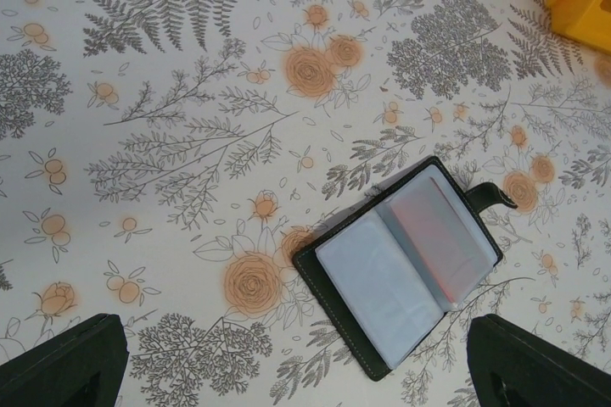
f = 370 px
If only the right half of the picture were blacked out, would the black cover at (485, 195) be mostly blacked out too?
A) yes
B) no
A
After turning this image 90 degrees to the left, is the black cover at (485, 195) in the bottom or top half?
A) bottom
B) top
B
